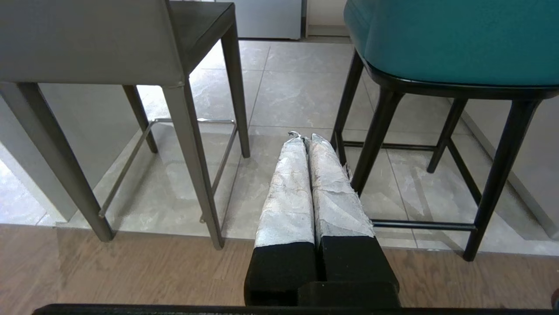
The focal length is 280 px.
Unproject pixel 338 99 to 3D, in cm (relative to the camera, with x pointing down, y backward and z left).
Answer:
(-32.1, -146.0, -30.2)

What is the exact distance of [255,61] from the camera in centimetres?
182.3

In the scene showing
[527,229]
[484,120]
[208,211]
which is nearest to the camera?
[208,211]

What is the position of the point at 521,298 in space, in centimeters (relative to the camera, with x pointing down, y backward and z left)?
(35.3, -72.1, -62.3)

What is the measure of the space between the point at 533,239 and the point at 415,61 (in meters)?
0.788

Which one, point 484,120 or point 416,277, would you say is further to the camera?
point 484,120

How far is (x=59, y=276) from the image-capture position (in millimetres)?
762

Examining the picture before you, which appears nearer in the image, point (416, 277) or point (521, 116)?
point (521, 116)

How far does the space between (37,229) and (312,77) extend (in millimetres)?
1411

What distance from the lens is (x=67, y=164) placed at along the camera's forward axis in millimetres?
646

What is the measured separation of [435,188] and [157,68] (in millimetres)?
960

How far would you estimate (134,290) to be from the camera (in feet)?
2.410

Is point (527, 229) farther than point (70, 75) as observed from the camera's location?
Yes

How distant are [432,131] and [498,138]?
270 millimetres

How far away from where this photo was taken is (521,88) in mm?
448

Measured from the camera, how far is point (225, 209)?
93.2 centimetres

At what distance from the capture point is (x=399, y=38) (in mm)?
429

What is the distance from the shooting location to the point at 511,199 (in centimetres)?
95.3

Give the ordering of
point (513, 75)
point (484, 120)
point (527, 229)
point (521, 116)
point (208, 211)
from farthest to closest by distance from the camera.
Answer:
1. point (484, 120)
2. point (527, 229)
3. point (208, 211)
4. point (521, 116)
5. point (513, 75)

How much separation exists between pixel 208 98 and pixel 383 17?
117.1 cm

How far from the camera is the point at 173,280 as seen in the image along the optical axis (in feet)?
2.482

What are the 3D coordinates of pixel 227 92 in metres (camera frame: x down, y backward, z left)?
(-0.370, -1.523, 0.281)

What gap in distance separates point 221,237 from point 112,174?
0.553 metres
